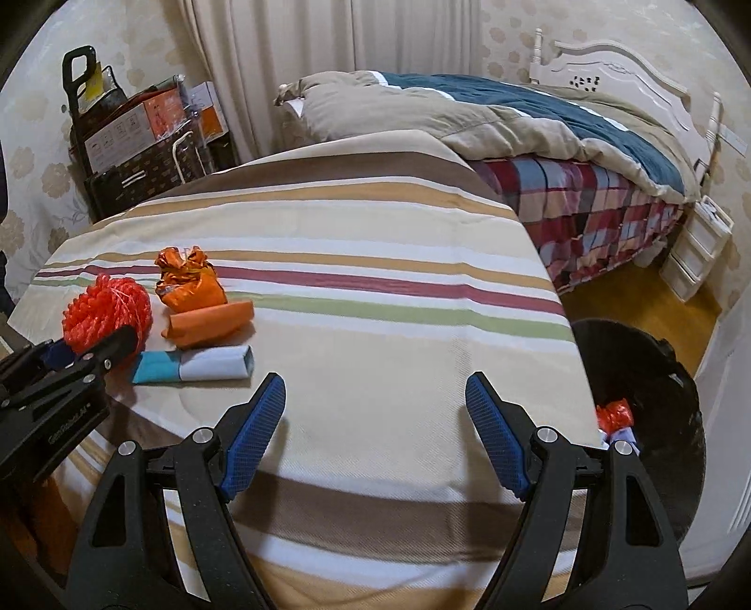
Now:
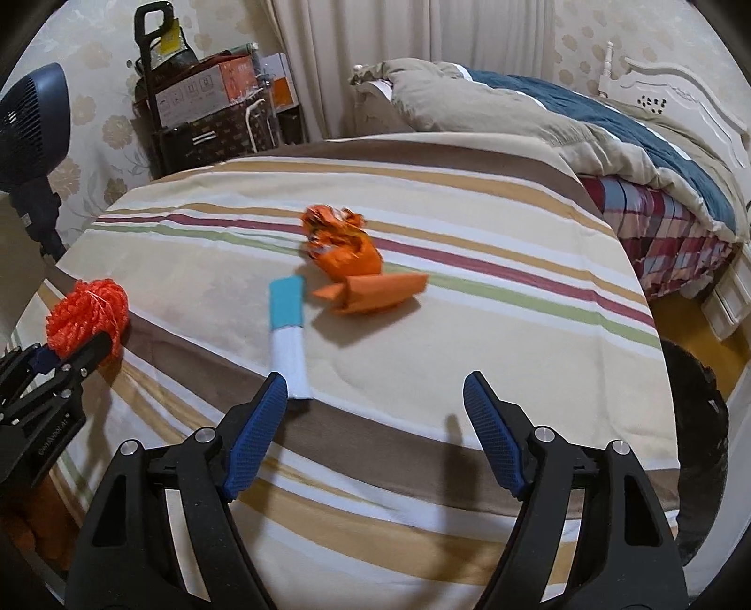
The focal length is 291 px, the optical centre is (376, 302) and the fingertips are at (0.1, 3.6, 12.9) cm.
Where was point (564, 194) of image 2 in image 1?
[449, 182]
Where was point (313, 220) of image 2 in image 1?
[161, 264]
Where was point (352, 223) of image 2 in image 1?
[194, 260]
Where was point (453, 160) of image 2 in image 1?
[327, 171]
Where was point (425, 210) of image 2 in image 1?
[285, 230]
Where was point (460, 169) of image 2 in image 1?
[331, 179]
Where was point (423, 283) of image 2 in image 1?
[250, 310]
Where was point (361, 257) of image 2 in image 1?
[196, 293]
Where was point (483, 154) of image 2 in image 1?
[357, 158]
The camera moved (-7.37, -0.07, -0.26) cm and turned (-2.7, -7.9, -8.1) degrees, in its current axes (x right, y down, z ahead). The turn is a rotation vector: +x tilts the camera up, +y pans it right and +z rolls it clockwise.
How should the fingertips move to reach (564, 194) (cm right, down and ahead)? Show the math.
Match in image 1: (449, 182)
Lens distortion: too large to triangulate
Depth ≈ 23.2 cm
Right of the camera ≈ 19.0 cm
Down from the camera ≈ -11.0 cm
Offset = (right, down, depth) - fingertips = (19.0, -11.0, 23.2) - (0.1, 3.6, 12.9) = (18.9, -14.6, 10.3) cm
Between the fingers? no
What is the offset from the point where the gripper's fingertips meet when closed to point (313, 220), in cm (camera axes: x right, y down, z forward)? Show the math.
Match in image 1: (161, 264)
Lens distortion: too large to triangulate
Depth ≈ 17.0 cm
Right of the camera ≈ -3.8 cm
Down from the camera ≈ -5.0 cm
Offset = (right, down, depth) - fingertips = (-3.8, -5.0, 17.0) - (0.1, 3.6, 12.9) = (-3.9, -8.6, 4.1) cm
Between the fingers? no
